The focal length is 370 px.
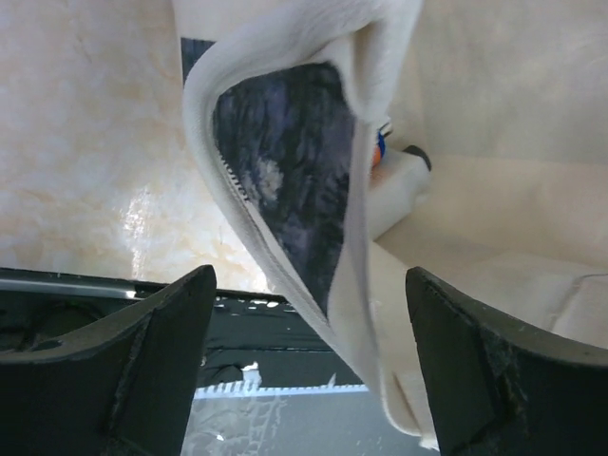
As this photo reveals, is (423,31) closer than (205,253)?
Yes

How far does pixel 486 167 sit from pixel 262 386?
1.165 ft

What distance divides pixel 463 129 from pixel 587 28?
127mm

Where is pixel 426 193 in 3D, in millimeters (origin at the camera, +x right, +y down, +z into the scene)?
(122, -37, 385)

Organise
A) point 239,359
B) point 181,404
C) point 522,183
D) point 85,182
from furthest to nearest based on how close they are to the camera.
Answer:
point 239,359
point 522,183
point 85,182
point 181,404

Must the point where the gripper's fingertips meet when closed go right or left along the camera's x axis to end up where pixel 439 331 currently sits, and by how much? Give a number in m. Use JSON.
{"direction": "right", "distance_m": 0.040}

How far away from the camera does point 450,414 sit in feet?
0.345

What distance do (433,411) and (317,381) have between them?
15.50 inches

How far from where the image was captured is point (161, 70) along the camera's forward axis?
312mm

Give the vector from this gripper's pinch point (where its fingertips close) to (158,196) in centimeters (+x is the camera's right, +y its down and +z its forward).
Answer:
(-14.0, -4.9, 19.3)

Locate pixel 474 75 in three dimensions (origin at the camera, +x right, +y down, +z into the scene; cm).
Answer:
(14.9, -13.8, 33.0)

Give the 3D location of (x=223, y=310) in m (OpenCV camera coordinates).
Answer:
(-0.093, 0.089, 0.407)

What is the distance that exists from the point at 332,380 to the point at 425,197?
277 millimetres

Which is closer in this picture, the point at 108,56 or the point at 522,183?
the point at 108,56

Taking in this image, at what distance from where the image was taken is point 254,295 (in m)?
0.416

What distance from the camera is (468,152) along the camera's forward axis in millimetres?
375

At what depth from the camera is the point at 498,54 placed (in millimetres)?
306

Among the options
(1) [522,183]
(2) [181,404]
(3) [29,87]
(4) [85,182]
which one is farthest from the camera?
(1) [522,183]

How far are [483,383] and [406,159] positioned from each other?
30.9 centimetres

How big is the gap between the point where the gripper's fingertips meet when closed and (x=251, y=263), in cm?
26.2

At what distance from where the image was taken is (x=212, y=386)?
424 mm

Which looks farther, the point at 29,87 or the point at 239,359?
the point at 239,359

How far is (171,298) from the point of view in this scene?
4.27 inches

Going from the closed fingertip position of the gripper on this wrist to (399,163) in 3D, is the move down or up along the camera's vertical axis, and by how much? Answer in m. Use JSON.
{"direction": "up", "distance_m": 0.083}

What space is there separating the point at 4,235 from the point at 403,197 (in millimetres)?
352

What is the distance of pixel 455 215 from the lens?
376 mm

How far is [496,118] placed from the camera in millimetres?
340
